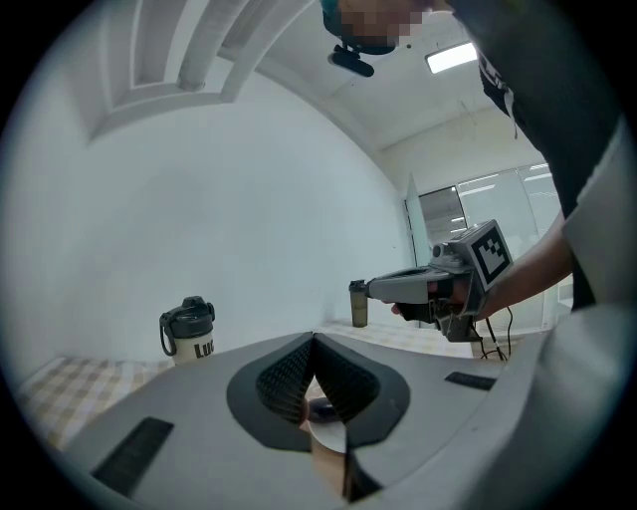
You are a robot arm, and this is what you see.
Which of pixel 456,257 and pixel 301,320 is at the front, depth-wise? Pixel 456,257, it seems.
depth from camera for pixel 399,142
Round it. Roughly 254 centimetres from the viewpoint.
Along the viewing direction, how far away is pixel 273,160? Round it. I'd estimate 68 centimetres.
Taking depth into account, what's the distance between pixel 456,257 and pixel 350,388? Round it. Just about 20 centimetres.
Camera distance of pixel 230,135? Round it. Approximately 53 centimetres.
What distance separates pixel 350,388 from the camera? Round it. I'd estimate 6 centimetres.
